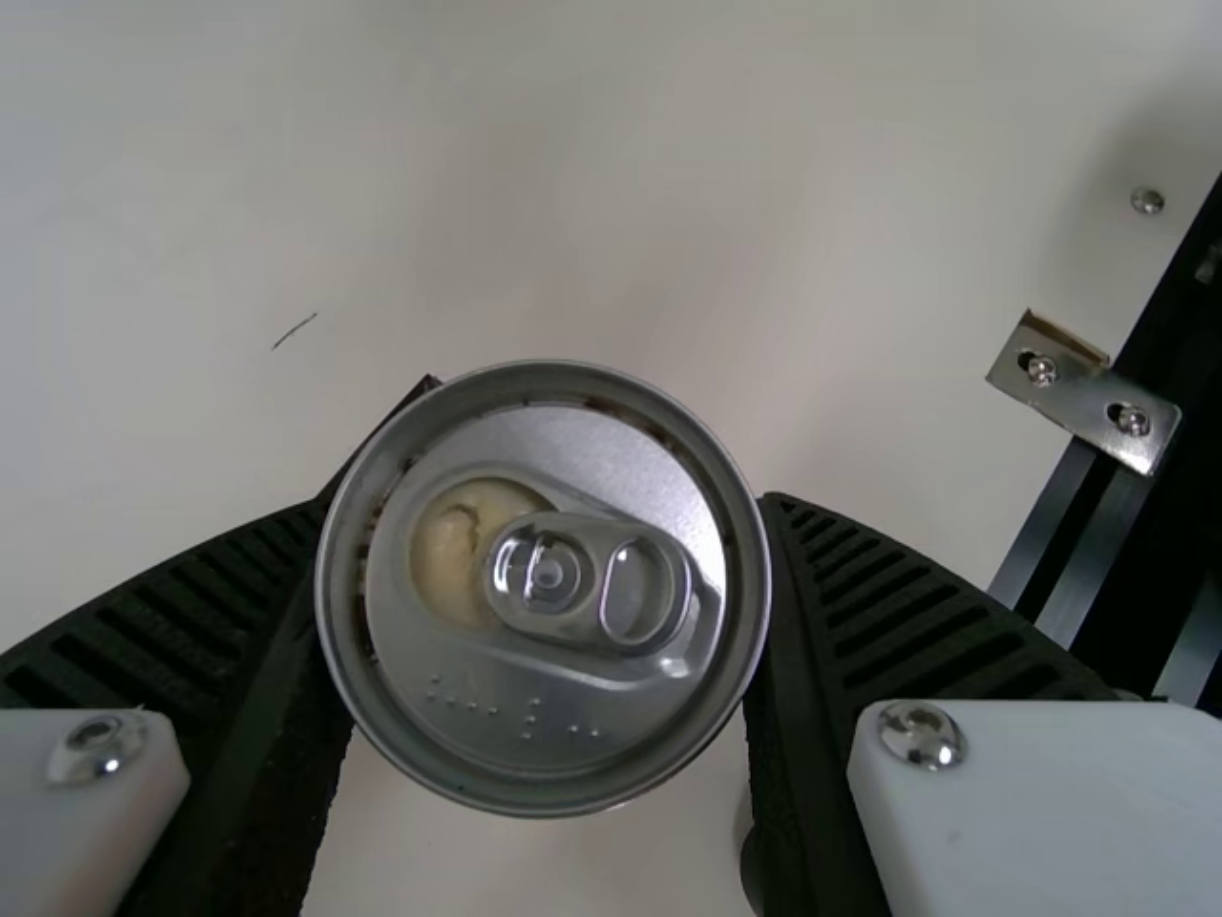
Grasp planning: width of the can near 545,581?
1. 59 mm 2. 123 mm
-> 1
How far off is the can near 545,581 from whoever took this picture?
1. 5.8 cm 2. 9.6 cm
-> 2
